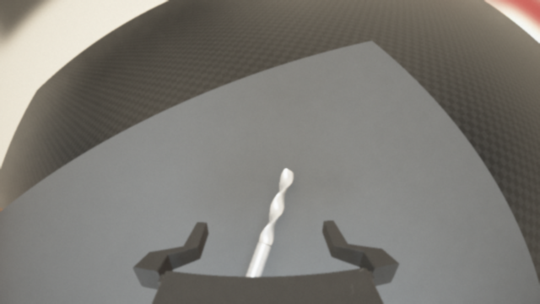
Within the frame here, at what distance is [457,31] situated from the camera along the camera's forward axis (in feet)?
4.801

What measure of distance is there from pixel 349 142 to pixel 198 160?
14.5cm

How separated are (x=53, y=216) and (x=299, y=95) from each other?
15.01 inches

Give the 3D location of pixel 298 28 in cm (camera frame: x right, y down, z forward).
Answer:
(23.8, -104.1, 169.9)

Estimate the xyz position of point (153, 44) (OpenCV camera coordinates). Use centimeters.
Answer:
(-132.8, -122.2, 213.1)

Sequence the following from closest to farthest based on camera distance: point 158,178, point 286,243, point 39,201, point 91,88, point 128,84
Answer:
point 286,243, point 158,178, point 39,201, point 128,84, point 91,88

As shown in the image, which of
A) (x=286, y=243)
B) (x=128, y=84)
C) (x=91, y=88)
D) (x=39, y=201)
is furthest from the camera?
(x=91, y=88)

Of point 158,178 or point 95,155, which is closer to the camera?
point 158,178

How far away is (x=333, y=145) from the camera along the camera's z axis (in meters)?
0.198

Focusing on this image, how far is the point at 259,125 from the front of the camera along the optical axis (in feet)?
0.739

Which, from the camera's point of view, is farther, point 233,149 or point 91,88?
point 91,88

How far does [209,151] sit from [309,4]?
2.353 meters

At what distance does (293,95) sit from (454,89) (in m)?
1.524

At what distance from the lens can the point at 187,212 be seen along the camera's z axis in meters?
0.188

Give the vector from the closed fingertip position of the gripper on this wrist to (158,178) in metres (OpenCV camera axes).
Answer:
(-0.113, -0.021, 0.076)

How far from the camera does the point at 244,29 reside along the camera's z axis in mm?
1844

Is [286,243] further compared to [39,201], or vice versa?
[39,201]

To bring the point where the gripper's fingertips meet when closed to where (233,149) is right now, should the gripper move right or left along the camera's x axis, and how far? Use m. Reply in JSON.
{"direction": "left", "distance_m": 0.032}

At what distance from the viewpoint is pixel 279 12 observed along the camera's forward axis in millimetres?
1939

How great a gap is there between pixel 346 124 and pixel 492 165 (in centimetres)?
128.9

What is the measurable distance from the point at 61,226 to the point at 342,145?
0.365 m

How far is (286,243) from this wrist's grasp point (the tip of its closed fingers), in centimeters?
3.5

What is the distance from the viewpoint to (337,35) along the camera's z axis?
61.31 inches

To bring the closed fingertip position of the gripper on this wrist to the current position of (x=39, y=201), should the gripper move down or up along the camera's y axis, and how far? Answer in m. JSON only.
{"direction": "down", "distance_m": 0.036}

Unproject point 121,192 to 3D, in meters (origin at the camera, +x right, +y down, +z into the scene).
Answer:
(-0.167, 0.045, 0.213)

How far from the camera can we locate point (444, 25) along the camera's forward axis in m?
1.530

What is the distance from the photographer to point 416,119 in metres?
0.197
